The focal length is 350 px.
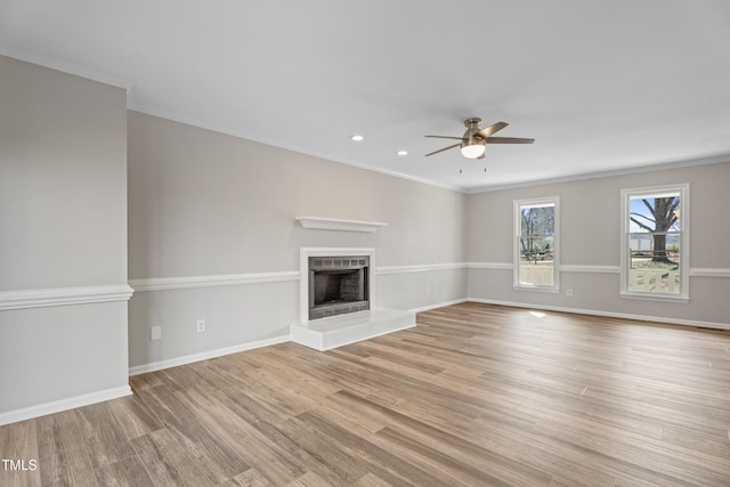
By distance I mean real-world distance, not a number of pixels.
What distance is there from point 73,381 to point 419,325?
3.99 meters

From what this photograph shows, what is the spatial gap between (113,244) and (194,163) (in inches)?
47.3

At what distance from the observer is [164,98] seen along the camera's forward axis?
3.13m

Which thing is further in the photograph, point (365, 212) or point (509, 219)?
point (509, 219)

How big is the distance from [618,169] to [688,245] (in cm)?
151

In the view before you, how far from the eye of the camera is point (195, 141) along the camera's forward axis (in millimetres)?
3619

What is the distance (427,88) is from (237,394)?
2894mm

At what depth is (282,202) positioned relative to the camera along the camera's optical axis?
4348mm

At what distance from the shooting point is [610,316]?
19.6ft

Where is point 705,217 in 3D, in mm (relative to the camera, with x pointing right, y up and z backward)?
(5017, 387, -5184)

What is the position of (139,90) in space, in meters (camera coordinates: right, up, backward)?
(-1.89, 1.28, -2.95)

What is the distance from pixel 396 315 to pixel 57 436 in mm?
3726

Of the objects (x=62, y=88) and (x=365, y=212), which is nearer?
(x=62, y=88)

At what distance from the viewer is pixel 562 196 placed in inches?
255

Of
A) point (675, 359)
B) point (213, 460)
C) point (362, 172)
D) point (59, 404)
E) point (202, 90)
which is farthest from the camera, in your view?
point (362, 172)

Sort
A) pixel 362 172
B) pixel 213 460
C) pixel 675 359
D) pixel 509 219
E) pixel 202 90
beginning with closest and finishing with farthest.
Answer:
pixel 213 460, pixel 202 90, pixel 675 359, pixel 362 172, pixel 509 219

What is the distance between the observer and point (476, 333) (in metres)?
4.77

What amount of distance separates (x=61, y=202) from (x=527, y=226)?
277 inches

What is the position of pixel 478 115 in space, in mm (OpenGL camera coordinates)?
(1113, 1253, -3451)

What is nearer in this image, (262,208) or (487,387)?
(487,387)

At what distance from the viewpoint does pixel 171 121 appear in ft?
11.4

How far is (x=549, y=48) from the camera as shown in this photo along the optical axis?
7.55 ft

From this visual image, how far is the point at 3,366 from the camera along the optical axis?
2322 mm
